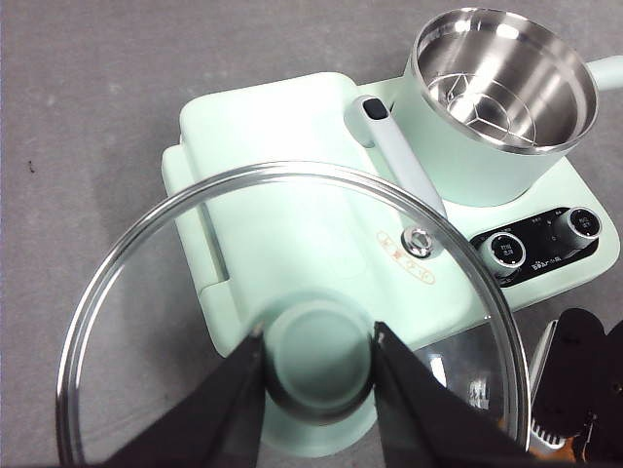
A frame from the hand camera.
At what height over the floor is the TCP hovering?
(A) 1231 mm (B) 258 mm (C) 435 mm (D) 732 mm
B
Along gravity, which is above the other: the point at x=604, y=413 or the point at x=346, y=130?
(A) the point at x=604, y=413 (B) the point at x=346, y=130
A
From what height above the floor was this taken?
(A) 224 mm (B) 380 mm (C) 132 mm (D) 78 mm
B
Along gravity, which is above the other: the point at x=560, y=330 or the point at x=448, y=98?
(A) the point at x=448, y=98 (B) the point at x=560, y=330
B
